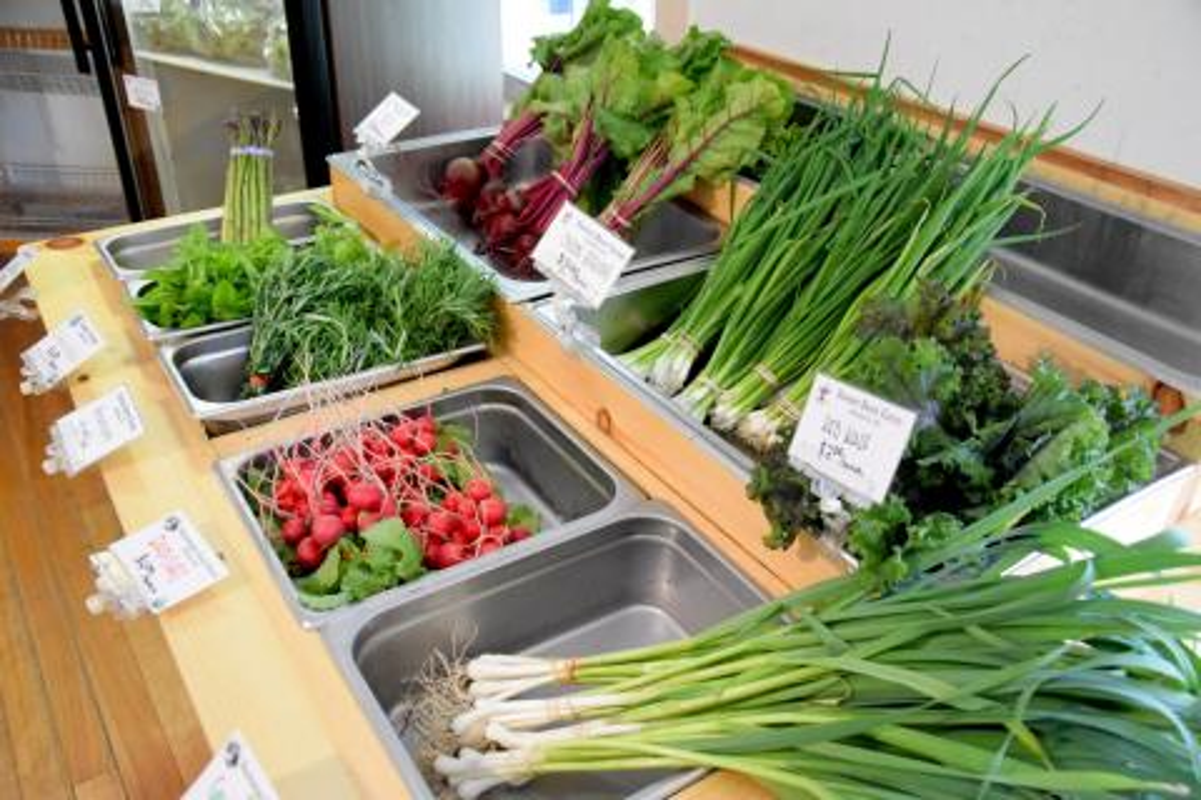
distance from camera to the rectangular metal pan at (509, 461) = 119.7 cm
